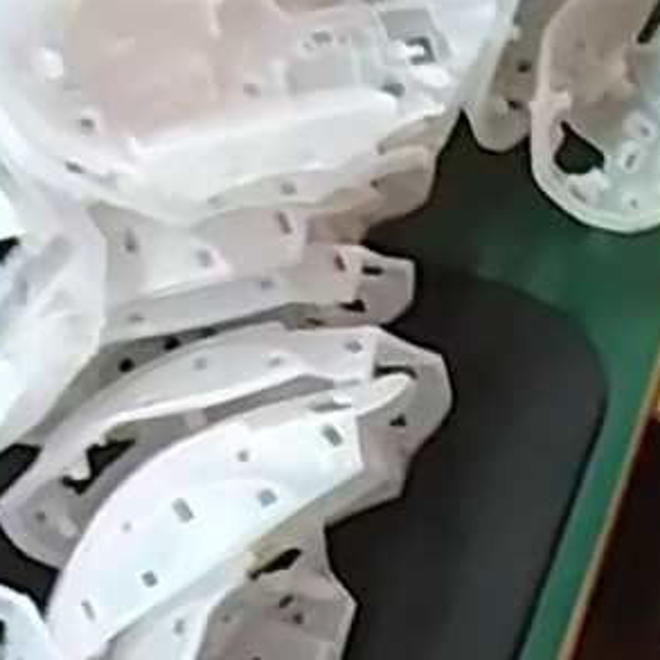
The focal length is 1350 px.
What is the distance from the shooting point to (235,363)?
1.107 ft

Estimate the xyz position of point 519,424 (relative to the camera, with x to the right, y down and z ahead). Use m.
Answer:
(0.056, 0.028, 0.396)

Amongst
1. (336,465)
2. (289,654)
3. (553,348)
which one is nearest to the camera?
(336,465)

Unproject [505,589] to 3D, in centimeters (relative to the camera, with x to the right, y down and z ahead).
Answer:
(4.9, 7.3, 37.9)

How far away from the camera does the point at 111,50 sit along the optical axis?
0.32 metres

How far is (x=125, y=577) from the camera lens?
316 mm

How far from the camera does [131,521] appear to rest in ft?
1.05

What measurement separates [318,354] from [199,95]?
0.07 m

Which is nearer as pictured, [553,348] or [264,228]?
[264,228]

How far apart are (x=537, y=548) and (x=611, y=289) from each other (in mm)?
81

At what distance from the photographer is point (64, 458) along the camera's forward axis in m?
0.34

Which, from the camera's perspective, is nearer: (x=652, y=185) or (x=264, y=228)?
(x=264, y=228)

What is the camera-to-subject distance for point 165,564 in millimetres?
313

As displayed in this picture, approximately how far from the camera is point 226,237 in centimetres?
33.2

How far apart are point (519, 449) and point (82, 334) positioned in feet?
0.46

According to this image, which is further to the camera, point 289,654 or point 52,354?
point 289,654

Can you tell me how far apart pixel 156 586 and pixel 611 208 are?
16.8 centimetres

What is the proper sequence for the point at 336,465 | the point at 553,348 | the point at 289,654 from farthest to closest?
the point at 553,348 → the point at 289,654 → the point at 336,465

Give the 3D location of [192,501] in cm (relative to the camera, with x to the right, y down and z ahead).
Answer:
(-3.2, 3.9, 31.4)

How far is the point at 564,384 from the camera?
15.69 inches

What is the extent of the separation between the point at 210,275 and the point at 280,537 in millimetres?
76

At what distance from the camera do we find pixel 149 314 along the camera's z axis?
13.17 inches
